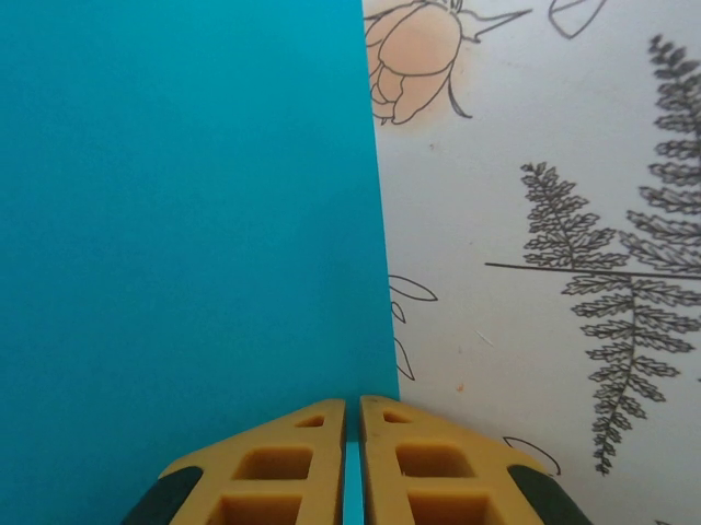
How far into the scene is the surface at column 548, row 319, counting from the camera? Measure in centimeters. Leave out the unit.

6.6

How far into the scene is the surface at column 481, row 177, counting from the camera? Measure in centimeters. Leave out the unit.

6.5

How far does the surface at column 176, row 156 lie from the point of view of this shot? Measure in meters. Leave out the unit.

0.081

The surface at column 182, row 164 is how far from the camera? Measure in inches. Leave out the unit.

3.2

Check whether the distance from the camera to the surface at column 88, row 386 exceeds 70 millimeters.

yes

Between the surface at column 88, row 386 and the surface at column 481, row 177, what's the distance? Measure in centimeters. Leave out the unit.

8.5

